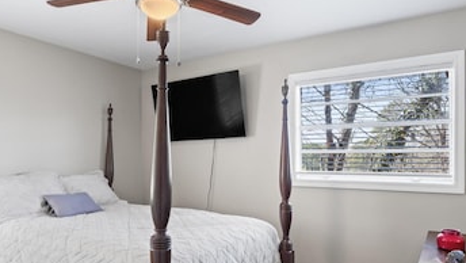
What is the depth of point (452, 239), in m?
2.027
